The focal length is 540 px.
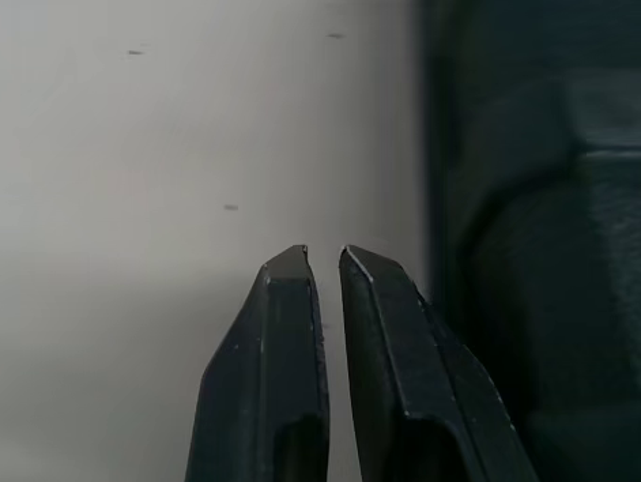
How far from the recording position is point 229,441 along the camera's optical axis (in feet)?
0.19

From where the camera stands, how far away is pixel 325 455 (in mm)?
64

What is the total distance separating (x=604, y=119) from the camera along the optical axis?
71 millimetres

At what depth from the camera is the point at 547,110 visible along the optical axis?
7.5cm

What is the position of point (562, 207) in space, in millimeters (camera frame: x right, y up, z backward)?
(31, 4, -70)

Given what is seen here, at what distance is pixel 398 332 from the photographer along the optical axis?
0.07m

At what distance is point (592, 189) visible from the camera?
68 mm

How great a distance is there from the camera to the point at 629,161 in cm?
6.7

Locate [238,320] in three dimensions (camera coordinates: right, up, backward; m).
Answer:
(-0.011, -0.011, -0.074)

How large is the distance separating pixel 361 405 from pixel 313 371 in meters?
0.01

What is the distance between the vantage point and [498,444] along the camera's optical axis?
0.200ft

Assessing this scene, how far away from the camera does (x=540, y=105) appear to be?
0.08m

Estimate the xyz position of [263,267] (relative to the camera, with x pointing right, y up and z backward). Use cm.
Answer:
(-0.9, -0.4, -8.5)

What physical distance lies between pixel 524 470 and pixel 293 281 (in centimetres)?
3.8
